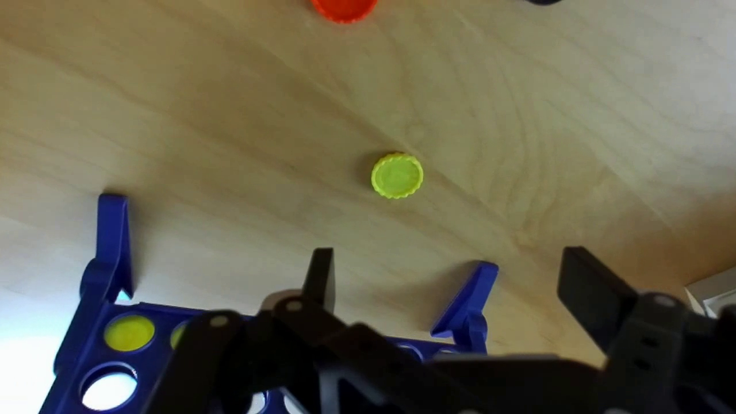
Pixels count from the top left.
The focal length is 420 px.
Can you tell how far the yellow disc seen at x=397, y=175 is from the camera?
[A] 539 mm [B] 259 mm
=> [B] 259 mm
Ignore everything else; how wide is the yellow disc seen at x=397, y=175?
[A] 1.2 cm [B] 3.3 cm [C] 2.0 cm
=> [B] 3.3 cm
